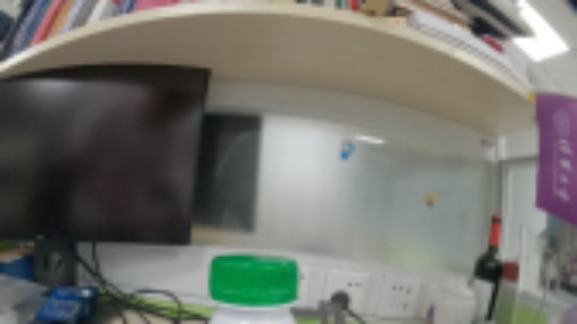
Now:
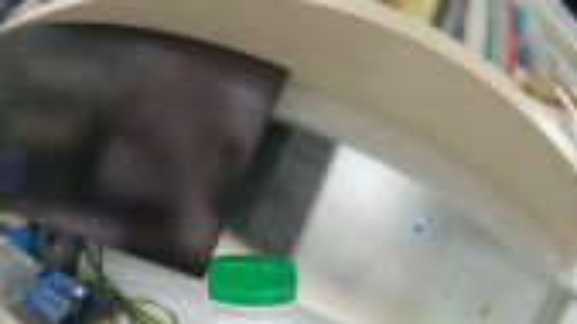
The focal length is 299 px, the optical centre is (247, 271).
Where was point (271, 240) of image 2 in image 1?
[232, 206]
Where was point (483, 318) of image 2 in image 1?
[431, 209]
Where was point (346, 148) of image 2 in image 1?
[269, 116]
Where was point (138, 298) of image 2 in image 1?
[138, 291]
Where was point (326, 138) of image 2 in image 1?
[251, 114]
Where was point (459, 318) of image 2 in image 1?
[410, 216]
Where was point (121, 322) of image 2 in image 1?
[129, 314]
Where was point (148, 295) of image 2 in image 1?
[146, 284]
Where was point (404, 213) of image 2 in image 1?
[329, 148]
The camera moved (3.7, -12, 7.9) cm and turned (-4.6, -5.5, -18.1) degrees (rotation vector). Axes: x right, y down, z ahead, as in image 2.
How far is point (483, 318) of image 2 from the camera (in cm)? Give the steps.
Match in image 1: (431, 209)
Lens distortion: too large to triangulate
Estimated depth: about 40.8 cm
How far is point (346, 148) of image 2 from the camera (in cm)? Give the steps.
Match in image 1: (269, 116)
Lens distortion: too large to triangulate
Estimated depth: about 40.7 cm
